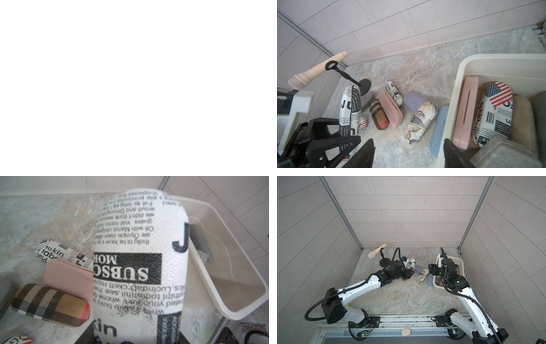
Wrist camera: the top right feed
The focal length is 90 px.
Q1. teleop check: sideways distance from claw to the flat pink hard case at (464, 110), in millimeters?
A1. 126 millimeters to the right

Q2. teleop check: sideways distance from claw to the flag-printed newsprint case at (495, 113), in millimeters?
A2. 203 millimeters to the right

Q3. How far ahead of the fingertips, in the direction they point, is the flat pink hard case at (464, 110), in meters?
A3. Approximately 0.105 meters

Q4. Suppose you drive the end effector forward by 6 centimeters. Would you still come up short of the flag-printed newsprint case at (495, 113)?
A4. Yes

